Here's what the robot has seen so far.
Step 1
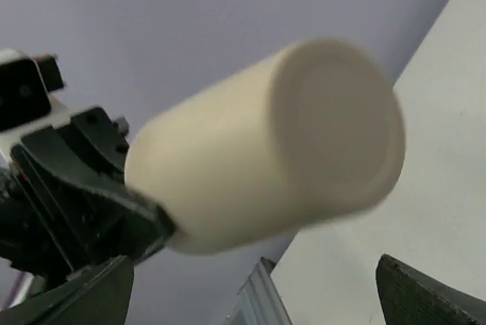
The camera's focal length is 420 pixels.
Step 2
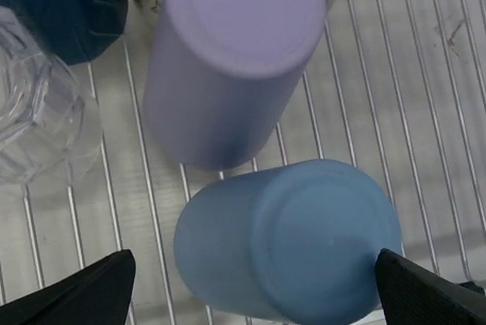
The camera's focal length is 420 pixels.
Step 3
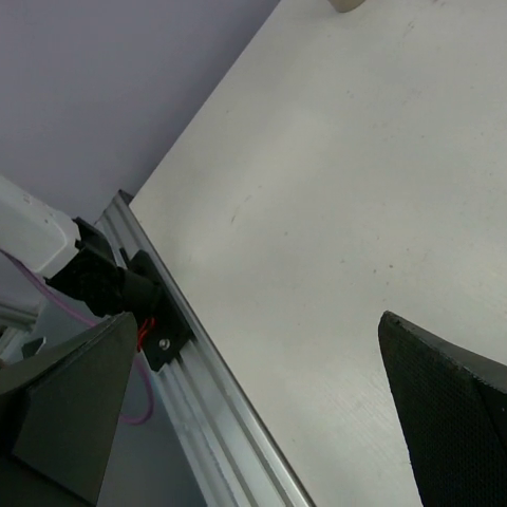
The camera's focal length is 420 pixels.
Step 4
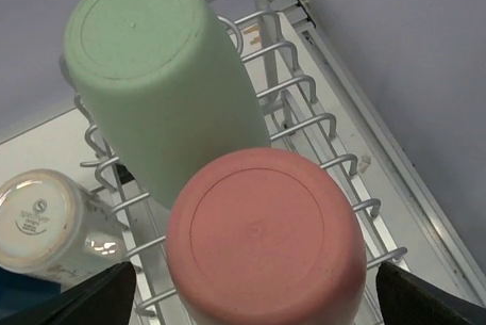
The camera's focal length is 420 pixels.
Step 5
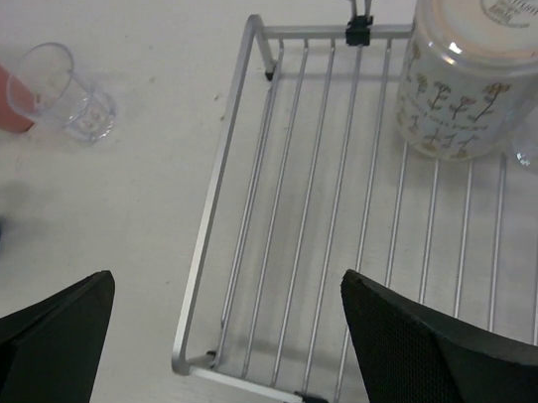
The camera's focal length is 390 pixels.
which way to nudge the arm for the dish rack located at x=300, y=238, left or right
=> Right
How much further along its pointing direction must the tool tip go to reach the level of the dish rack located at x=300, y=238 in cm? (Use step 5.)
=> 13.9 cm
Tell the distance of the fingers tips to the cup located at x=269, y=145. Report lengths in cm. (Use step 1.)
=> 3.9 cm
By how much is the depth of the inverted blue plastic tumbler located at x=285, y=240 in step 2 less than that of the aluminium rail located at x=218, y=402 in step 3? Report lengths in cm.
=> 29.1 cm
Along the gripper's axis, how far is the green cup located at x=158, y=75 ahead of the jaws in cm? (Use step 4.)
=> 3.8 cm
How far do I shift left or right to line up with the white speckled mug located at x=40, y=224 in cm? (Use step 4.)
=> Left by 16.9 cm
